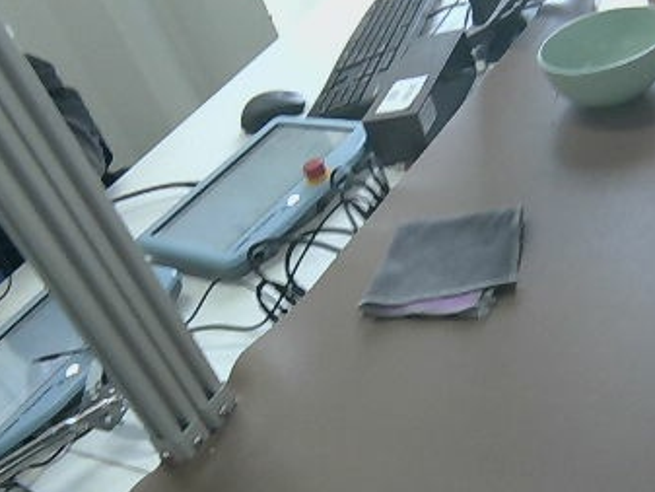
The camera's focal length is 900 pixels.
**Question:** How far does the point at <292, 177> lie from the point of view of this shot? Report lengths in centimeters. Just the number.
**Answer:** 119.8

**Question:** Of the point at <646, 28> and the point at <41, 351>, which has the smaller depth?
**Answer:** point at <646, 28>

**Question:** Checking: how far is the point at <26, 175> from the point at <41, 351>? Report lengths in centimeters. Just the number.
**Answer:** 55.4

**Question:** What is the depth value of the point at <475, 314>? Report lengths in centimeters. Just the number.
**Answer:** 71.0

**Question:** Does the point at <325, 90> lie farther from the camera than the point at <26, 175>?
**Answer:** yes

